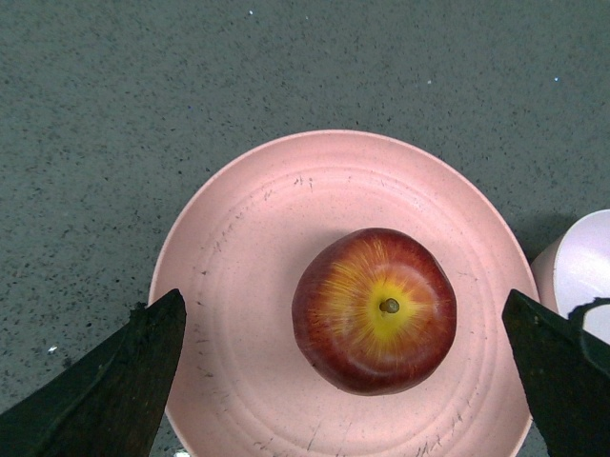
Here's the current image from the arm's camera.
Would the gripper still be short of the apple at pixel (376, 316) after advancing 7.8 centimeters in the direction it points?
Nope.
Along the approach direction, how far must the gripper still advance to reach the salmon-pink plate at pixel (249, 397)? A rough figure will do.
About 6 centimeters.
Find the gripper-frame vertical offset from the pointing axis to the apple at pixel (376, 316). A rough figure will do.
Down by 5 centimeters.
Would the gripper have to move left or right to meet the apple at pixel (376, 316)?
Right.
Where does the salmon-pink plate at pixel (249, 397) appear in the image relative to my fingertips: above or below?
Below.
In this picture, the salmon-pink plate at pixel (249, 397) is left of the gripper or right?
Left.
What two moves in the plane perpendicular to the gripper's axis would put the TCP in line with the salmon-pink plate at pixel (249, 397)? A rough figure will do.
Left by 4 centimeters / down by 12 centimeters.
